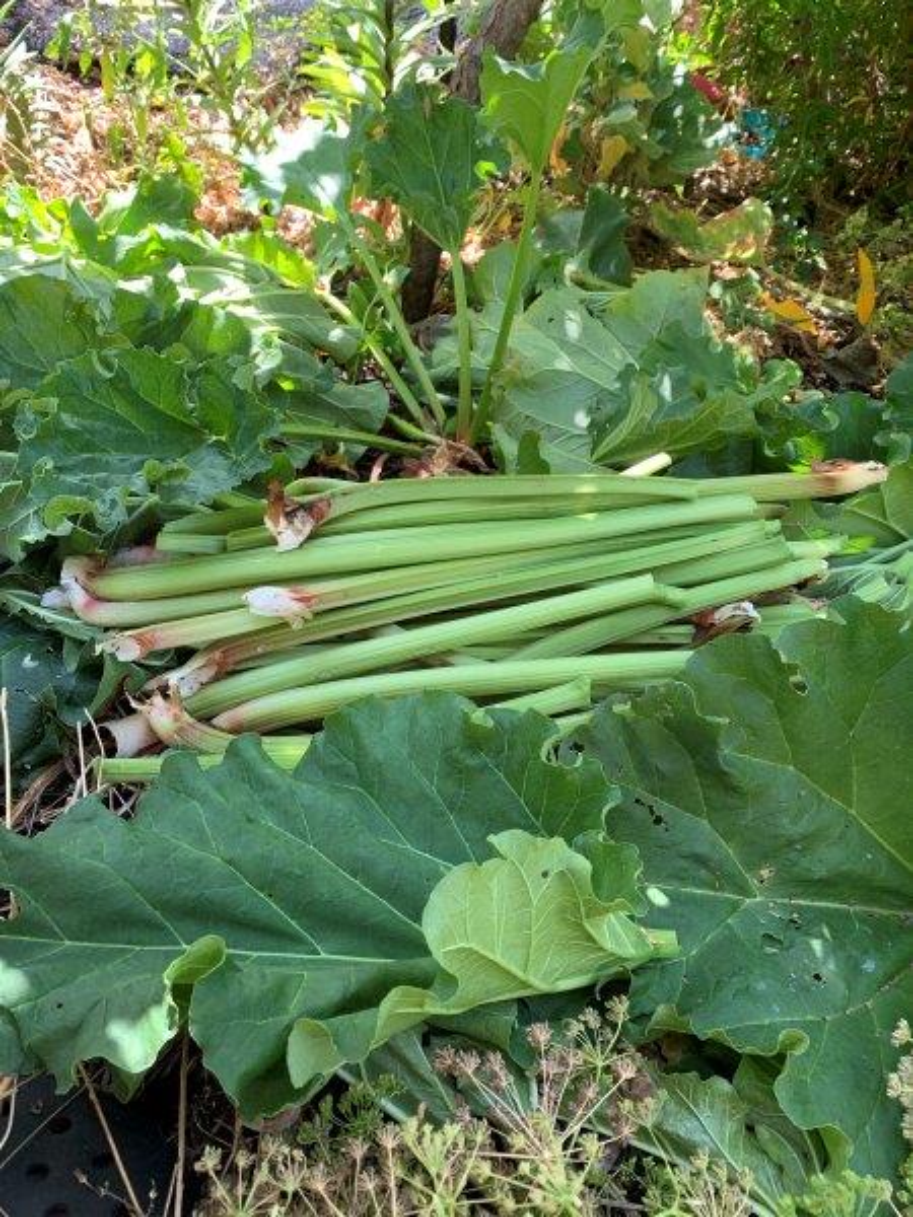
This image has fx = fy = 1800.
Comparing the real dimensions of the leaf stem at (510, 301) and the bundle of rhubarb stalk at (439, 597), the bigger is the bundle of rhubarb stalk.
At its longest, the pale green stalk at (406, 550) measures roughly 441 millimeters.
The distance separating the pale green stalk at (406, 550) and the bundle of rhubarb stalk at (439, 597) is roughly 38 millimeters.
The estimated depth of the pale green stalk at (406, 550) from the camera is 1190 millimeters.
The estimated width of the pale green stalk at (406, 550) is 20 millimeters.
